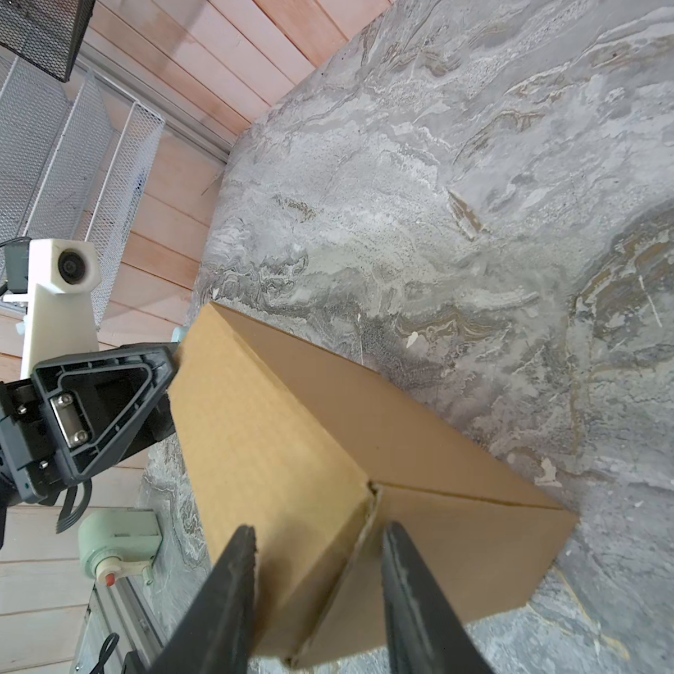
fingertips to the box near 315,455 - 2.2 cm
